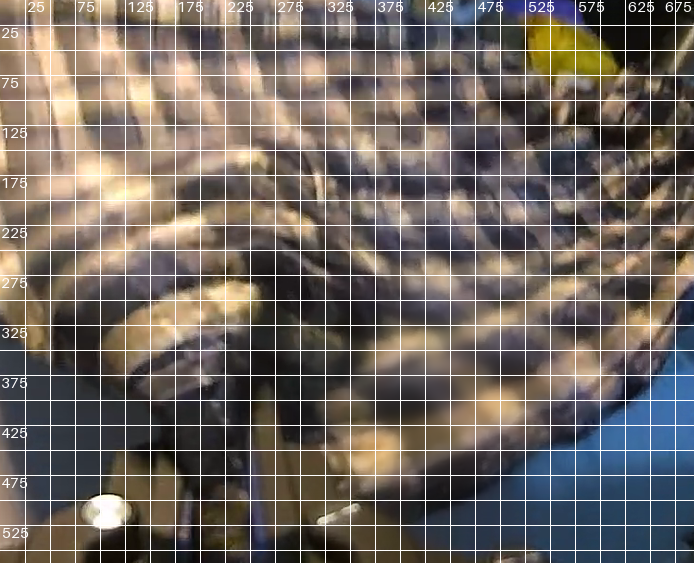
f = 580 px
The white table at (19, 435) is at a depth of 7 in.
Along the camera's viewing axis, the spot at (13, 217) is 5 in out.
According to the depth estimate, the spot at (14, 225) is 5 in from the camera.
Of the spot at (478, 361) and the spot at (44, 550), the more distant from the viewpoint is the spot at (478, 361).
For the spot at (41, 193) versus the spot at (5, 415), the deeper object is the spot at (5, 415).
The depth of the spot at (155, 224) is 5 in.
